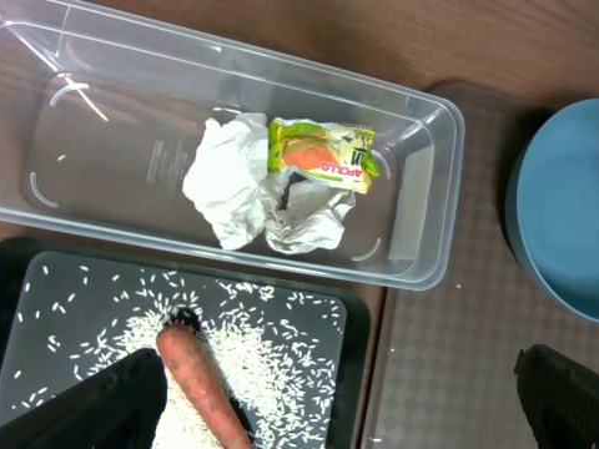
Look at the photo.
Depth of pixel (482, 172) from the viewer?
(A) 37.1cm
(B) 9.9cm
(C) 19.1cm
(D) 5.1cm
A
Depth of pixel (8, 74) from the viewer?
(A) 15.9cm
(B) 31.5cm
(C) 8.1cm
B
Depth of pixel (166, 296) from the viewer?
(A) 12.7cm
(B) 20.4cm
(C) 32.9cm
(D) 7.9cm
C
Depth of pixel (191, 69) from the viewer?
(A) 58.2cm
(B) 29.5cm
B
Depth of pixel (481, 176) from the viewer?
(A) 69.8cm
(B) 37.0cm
B
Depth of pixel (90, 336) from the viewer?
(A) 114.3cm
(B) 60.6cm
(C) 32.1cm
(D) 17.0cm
C
